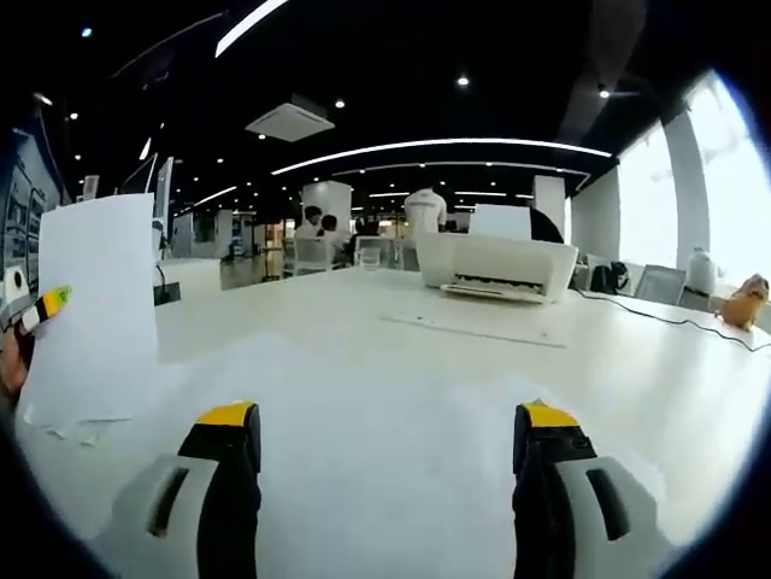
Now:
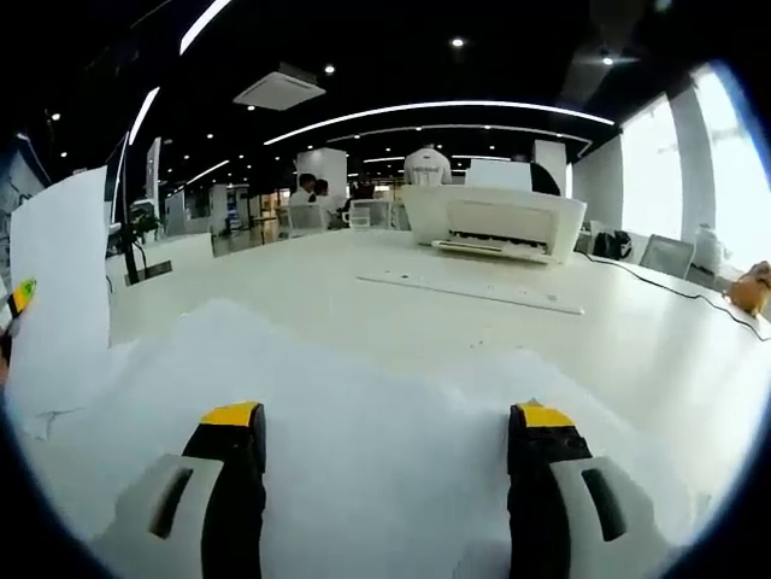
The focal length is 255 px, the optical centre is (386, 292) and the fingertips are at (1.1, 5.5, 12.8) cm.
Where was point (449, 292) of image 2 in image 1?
[455, 331]
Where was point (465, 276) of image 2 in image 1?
[469, 317]
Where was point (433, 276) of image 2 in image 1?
[440, 317]
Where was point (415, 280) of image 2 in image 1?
[424, 320]
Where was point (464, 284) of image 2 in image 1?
[468, 323]
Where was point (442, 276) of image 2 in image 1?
[449, 317]
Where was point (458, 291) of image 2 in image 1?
[463, 330]
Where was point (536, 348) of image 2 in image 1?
[534, 379]
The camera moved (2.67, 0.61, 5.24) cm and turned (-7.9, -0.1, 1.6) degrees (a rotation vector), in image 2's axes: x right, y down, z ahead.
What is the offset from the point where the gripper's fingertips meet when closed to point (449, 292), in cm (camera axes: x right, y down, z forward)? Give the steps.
Match in image 1: (455, 331)
Lens distortion: small
Without the rotation = (455, 331) rotated by (7.9, 0.1, -1.6) degrees = (455, 294)
Disparity in x = 455 − 449 = 6 px, too small to triangulate
Depth by eye ≈ 29.9 cm
Right of the camera ≈ 7.7 cm
Down from the camera ≈ 0.0 cm
From the fingertips = (right, down, depth) − fingertips = (7.7, 0.0, 29.9) − (1.1, 5.5, 12.8) = (6.6, -5.5, 17.1) cm
Between the fingers? no
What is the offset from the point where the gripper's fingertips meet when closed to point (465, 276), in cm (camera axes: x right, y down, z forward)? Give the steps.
Match in image 1: (469, 317)
Lens distortion: small
Without the rotation = (469, 317) rotated by (7.9, 0.1, -1.6) degrees = (469, 279)
Disparity in x = 469 − 465 = 4 px, too small to triangulate
Depth by eye ≈ 36.1 cm
Right of the camera ≈ 11.7 cm
Down from the camera ≈ -2.4 cm
From the fingertips = (right, down, depth) − fingertips = (11.7, -2.4, 36.1) − (1.1, 5.5, 12.8) = (10.6, -7.9, 23.3) cm
Between the fingers? no
